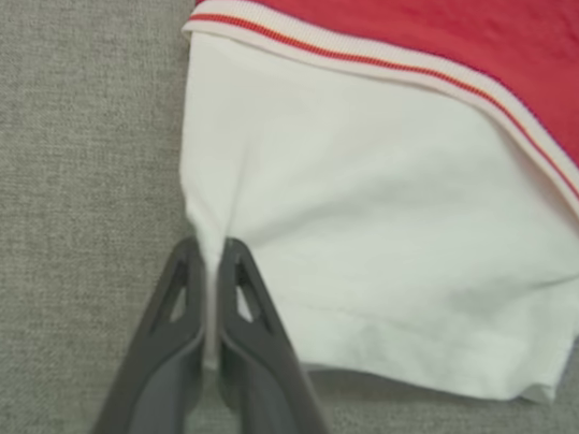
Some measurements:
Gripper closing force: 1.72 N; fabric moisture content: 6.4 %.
[request] Give an estimate of the distance between the garment at [399, 213] and the point at [555, 105].
[reply] 6.9 centimeters
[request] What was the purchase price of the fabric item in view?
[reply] The photo cannot show its price.
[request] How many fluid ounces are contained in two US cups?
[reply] Two US cups contain 16 US fluid ounces.
[request] the depth at the point at [161, 213]?
[reply] 14.0 centimeters
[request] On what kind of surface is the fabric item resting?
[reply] It is resting on a grey surface that appears to be covered in woven fabric.
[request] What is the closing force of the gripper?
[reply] The closing force of the gripper is 1.72 N.
[request] How far away does the garment at [399, 213] sit from the point where this was shot?
[reply] 15.5 centimeters
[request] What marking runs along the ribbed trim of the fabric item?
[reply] A thin red stripe.
